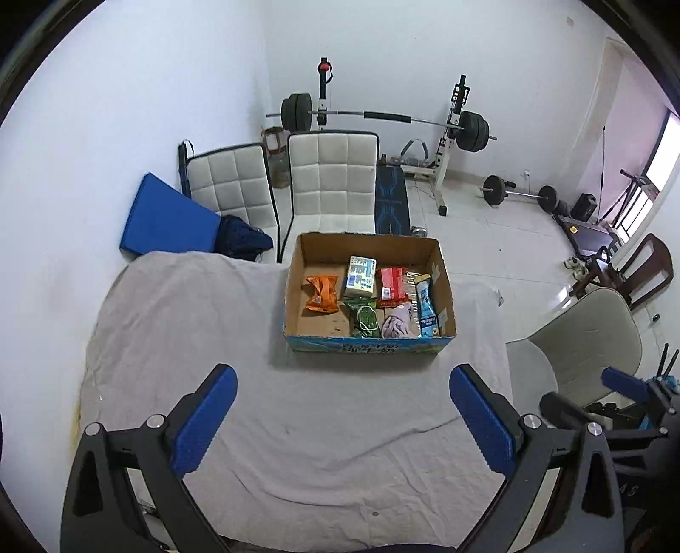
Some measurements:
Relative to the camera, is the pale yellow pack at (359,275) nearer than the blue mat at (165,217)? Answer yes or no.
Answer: yes
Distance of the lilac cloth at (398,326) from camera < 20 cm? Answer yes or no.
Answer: no
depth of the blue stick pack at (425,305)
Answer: It's about 57.4 cm away.
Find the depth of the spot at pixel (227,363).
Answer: That's 52.0 cm.
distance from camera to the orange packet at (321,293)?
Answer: Depth: 56.8 cm.
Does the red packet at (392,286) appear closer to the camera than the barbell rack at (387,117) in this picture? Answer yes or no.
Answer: yes
